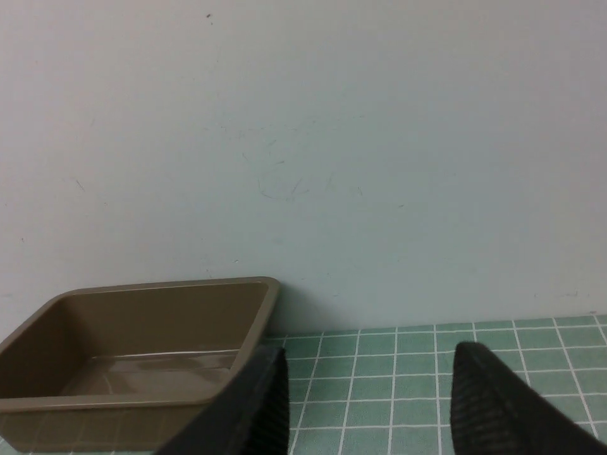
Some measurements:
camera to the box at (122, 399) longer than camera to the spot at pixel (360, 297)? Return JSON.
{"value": false}

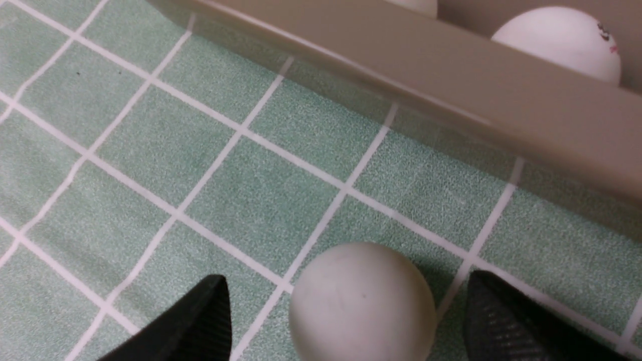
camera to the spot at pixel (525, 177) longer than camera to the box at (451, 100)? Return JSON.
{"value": true}

